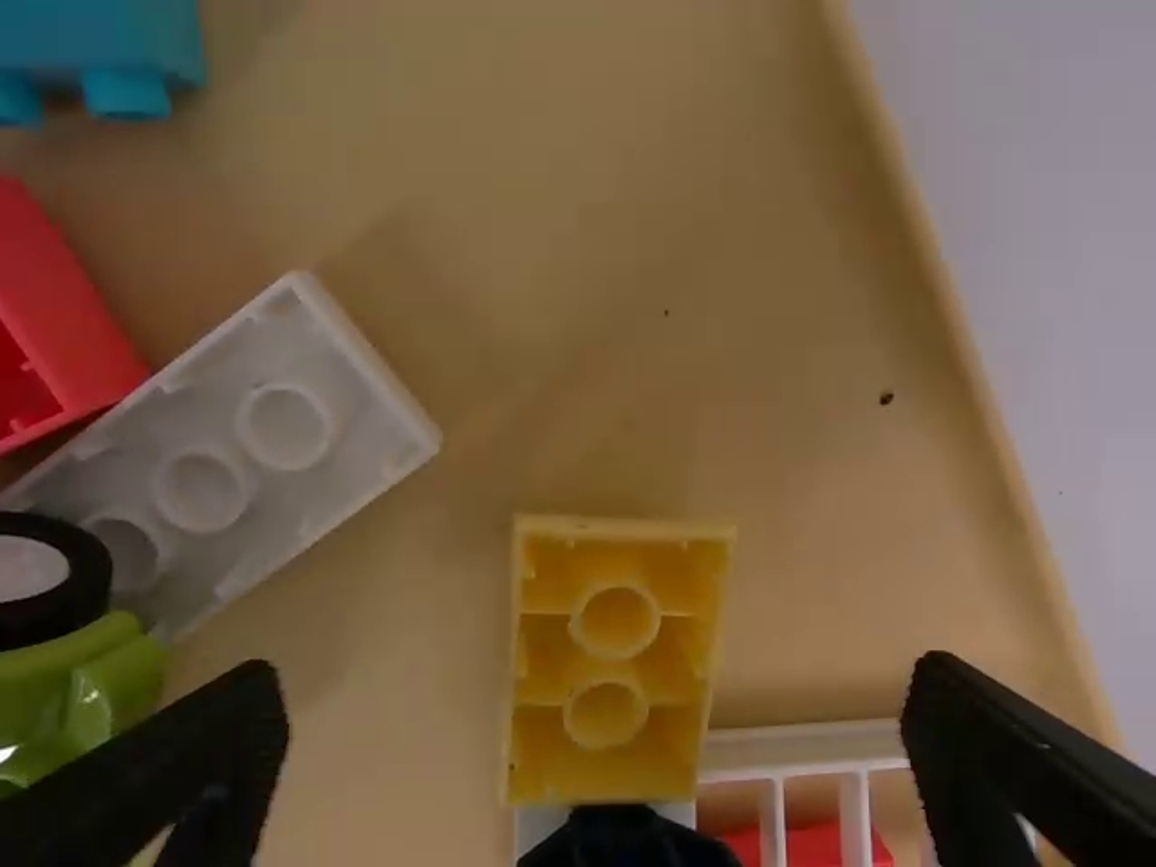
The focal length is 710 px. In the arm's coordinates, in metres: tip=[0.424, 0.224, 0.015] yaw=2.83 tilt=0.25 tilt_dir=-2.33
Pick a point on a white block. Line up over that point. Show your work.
White block: pixel (246, 454)
Going straight down, the gripper lands at: (588, 654)
Gap right in the image ≈ -0.049 m
Gap up in the image ≈ 0.031 m
Image right, in the arm's axes = (cos(yaw), sin(yaw)) = (cos(2.83), sin(2.83)) = (-0.952, 0.307)
Image up, in the arm's axes = (-sin(yaw), cos(yaw)) = (-0.307, -0.952)
Move = gap right × image right + gap up × image up = -0.049 × (-0.952, 0.307) + 0.031 × (-0.307, -0.952) = (0.037, -0.045) m
Goal = tip + move = (0.424, 0.224) + (0.037, -0.045) = (0.461, 0.179) m
Distance to move = √(0.037² + (-0.045)²) = 0.058 m
Lined up already (within 0.02 m)? 0.058 ≥ 0.02, so no
